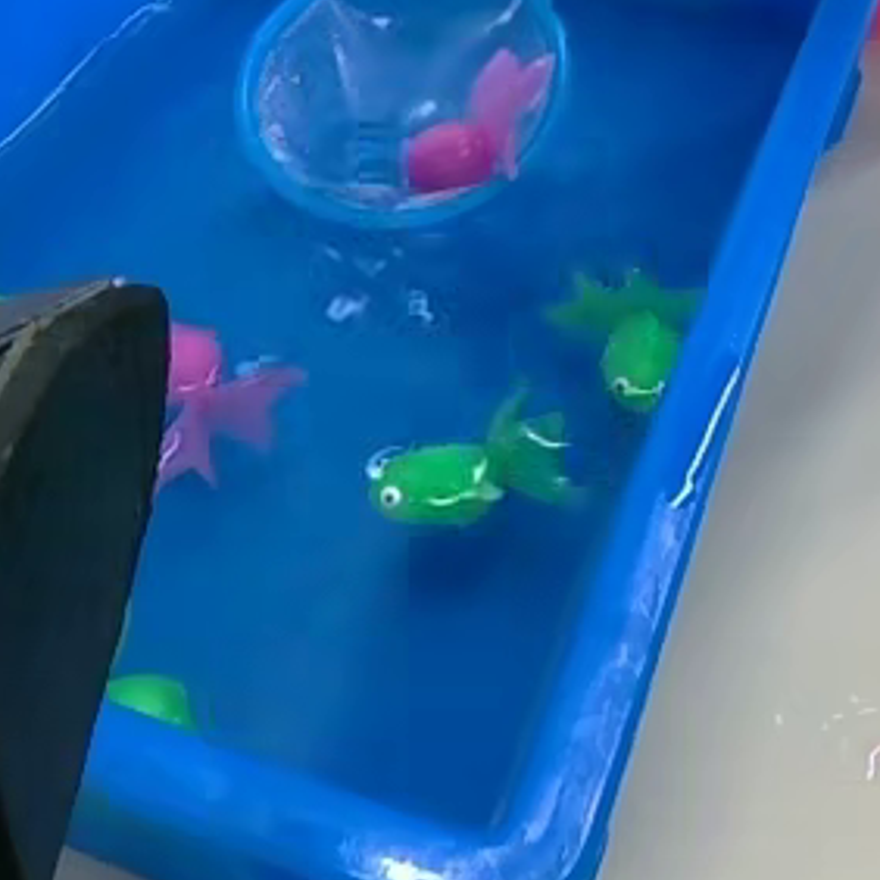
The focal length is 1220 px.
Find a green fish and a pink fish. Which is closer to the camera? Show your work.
Green fish: pixel (441, 482), depth ≈ 21.6 cm
Pink fish: pixel (457, 154), depth ≈ 26.4 cm
Compare the depths: 21.6 < 26.4
Answer: green fish
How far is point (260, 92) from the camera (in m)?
0.263
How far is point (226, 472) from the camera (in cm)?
22.8
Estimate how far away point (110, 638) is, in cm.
8.3
